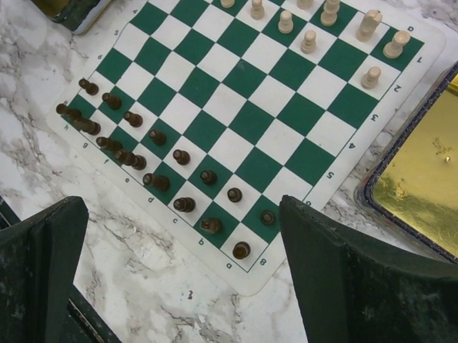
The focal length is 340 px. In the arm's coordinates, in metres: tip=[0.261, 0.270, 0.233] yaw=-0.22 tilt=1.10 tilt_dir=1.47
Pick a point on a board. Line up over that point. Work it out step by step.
Board: pixel (249, 120)
Spot straight below the gripper: (236, 220)
Gap right in the picture ≈ 0.020 m
Gap up in the picture ≈ 0.108 m
Picture right, in the arm's axes = (cos(yaw), sin(yaw)) = (cos(-0.22), sin(-0.22)) = (0.976, -0.218)
Picture up, in the arm's axes = (-sin(yaw), cos(yaw)) = (0.218, 0.976)
Move = gap right × picture right + gap up × picture up = 0.020 × (0.976, -0.218) + 0.108 × (0.218, 0.976) = (0.043, 0.101) m
New position = tip + move = (0.261, 0.270) + (0.043, 0.101) = (0.304, 0.371) m
Distance to move = √(0.043² + 0.101²) = 0.110 m
Lined up to begin with (within 0.02 m)? 0.110 ≥ 0.02, so no
